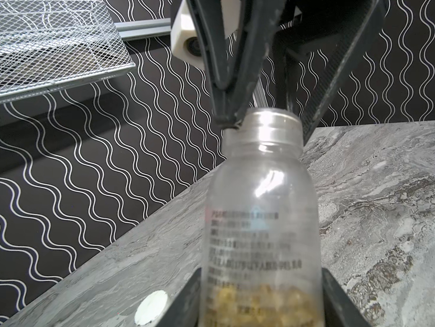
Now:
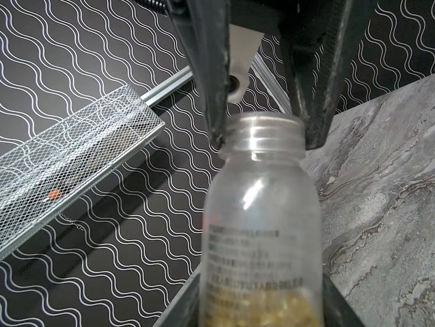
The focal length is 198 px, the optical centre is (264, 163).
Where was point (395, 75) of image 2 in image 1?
[359, 113]
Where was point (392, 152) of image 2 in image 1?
[347, 173]
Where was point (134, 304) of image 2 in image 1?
[25, 262]
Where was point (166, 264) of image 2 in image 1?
[84, 224]
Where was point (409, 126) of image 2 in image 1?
[364, 157]
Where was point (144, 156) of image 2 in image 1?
[92, 92]
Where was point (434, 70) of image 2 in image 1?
[387, 121]
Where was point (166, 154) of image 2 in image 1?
[121, 100]
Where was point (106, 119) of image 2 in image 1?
[54, 28]
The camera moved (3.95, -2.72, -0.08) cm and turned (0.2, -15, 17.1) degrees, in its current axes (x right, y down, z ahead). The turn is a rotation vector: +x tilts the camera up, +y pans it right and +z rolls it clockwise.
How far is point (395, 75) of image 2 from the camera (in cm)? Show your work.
In image 1: (359, 113)
Lens distortion: small, but non-square pixels can throw off triangulation
Depth ≈ 52.8 cm
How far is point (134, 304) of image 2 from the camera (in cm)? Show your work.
In image 1: (25, 262)
Lens distortion: small, but non-square pixels can throw off triangulation
Depth ≈ 48.5 cm
